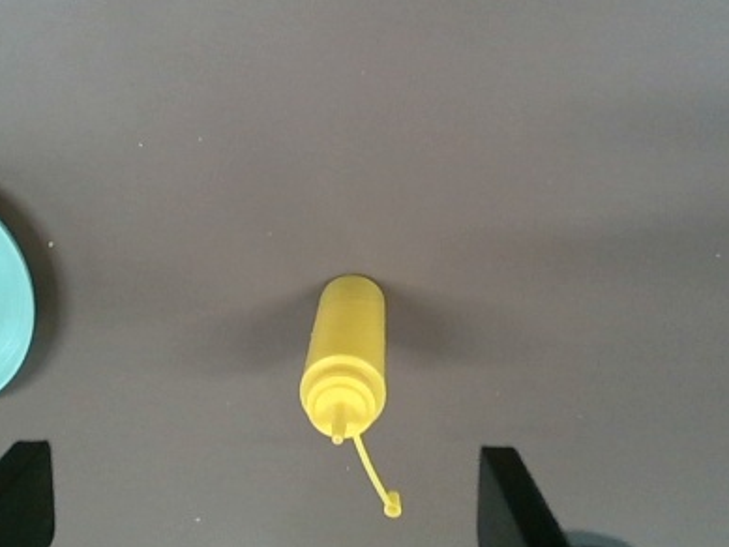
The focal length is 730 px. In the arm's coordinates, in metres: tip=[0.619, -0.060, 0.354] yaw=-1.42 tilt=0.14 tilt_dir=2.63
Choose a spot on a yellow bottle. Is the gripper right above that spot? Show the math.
Yellow bottle: at (345, 354)
Spot straight below the gripper: (345, 167)
Offset right in the picture ≈ 0.005 m
Offset up in the picture ≈ -0.082 m
Picture right, in the arm's axes = (cos(yaw), sin(yaw)) = (cos(-1.42), sin(-1.42)) = (0.150, -0.989)
Picture up, in the arm's axes = (-sin(yaw), cos(yaw)) = (0.989, 0.150)
Move = offset right * picture right + offset up * picture up = 0.005 * (0.150, -0.989) + (-0.082) * (0.989, 0.150) = (-0.080, -0.017) m
New position = tip + move = (0.619, -0.060) + (-0.080, -0.017) = (0.539, -0.077) m
Length of the move = sqrt((-0.080)^2 + (-0.017)^2) = 0.082 m
Lined up (within 0.02 m)? 0.082 >= 0.02, so no
